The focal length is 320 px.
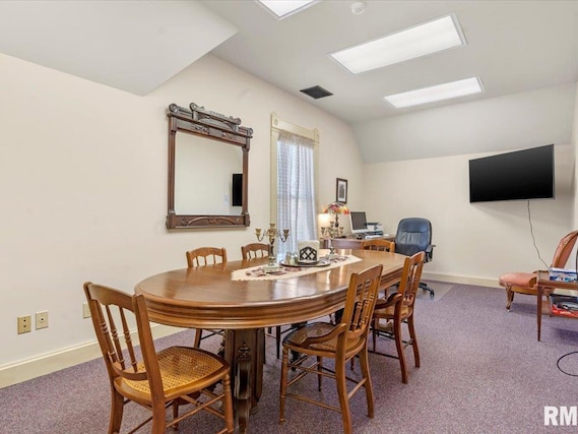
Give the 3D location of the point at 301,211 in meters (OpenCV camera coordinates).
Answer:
(0.18, -0.07, 4.59)

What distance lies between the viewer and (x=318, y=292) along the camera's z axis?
5.09 feet

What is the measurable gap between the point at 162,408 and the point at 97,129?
2213mm

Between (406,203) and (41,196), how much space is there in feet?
17.1

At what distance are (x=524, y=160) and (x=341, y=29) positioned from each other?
10.3 feet

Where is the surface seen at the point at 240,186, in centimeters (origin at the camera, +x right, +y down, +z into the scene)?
(-55, -35, 371)

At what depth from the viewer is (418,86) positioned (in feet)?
13.2

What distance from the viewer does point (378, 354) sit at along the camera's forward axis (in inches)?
91.2

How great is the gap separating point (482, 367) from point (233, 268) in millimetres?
1957

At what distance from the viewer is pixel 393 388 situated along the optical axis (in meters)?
2.08

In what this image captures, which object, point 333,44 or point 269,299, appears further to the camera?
point 333,44

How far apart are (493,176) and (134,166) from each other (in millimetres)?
4702

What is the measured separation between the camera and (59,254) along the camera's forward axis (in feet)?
7.97

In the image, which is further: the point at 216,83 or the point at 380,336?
the point at 216,83

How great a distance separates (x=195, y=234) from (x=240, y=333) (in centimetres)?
176

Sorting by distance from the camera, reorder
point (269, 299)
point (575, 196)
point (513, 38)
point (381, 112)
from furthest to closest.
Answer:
point (381, 112) → point (575, 196) → point (513, 38) → point (269, 299)

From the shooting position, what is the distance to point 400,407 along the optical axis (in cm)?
188

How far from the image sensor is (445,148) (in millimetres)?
5298

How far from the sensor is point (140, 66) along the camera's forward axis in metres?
2.64

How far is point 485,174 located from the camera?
478 cm

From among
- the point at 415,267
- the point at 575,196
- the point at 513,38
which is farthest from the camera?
the point at 575,196

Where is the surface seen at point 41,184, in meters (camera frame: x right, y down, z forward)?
(-1.72, -0.23, 2.33)
